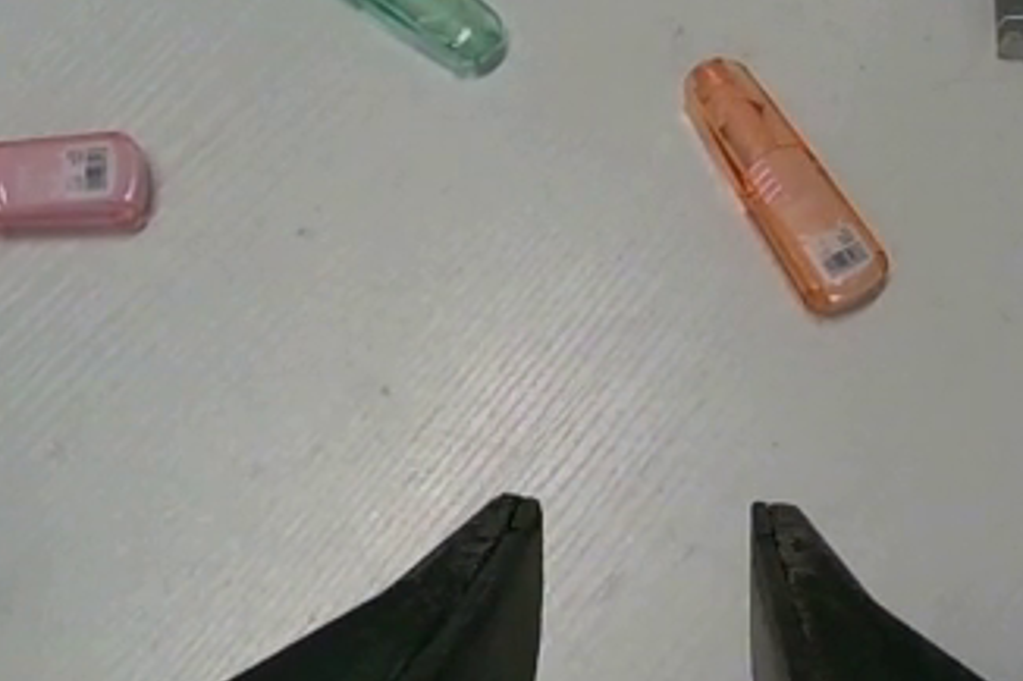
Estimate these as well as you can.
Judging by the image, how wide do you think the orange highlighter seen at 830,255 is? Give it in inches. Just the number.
1.0
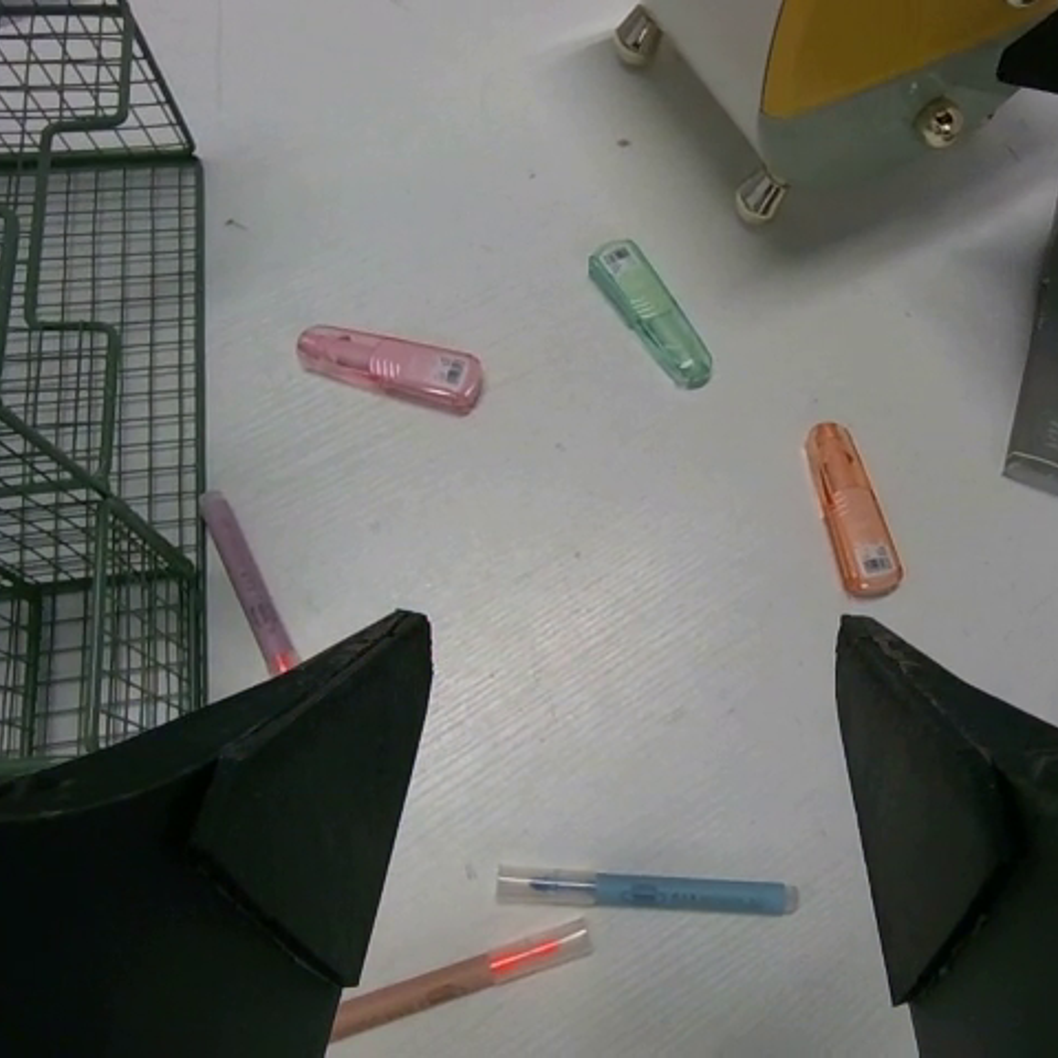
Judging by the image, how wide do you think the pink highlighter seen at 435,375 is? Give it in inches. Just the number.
1.0
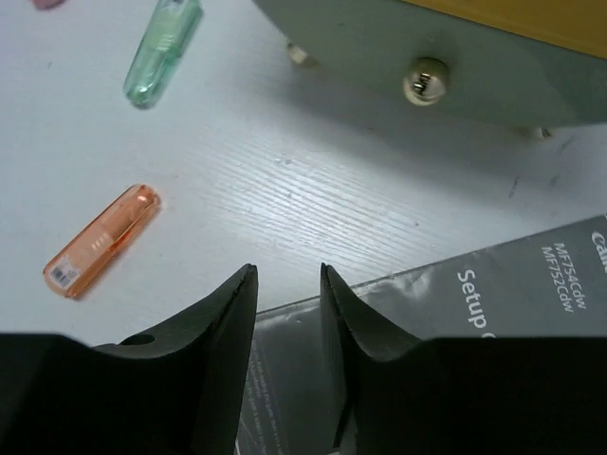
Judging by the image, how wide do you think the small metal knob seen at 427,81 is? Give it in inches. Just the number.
0.8
